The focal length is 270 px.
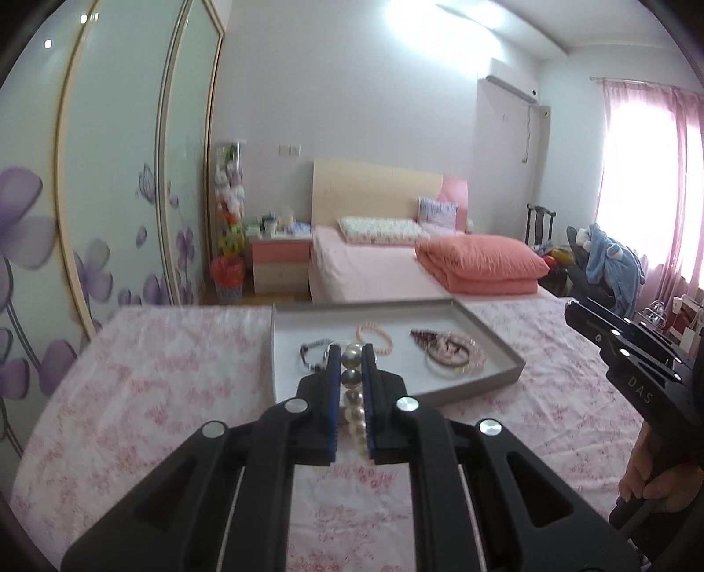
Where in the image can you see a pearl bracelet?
[353,397]

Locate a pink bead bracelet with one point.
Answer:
(375, 337)

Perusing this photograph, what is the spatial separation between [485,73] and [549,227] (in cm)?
173.2

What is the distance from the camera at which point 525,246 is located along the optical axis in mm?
1388

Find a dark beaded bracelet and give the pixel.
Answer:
(312, 353)

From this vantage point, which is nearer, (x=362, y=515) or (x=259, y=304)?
(x=362, y=515)

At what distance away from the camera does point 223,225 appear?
1.909 metres

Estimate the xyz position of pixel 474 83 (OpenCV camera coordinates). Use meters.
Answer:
(1.227, -2.029, 1.918)

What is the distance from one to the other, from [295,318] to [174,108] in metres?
1.496

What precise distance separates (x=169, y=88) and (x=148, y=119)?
0.740ft

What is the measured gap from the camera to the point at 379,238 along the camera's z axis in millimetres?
1853

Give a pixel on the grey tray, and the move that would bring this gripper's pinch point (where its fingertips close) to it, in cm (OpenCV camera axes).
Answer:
[498,339], offset (22.4, 4.5, 23.2)

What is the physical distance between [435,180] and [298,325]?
224.9cm

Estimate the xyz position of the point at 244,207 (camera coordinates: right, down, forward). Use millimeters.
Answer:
(-865, -652, 2018)

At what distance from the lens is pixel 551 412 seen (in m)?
0.255

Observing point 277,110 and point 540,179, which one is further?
point 540,179

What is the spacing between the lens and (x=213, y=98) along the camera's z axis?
1.541m

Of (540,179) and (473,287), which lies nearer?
(473,287)

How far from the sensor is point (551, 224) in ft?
7.242

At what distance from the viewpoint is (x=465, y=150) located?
87.12 inches

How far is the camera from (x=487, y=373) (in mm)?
331
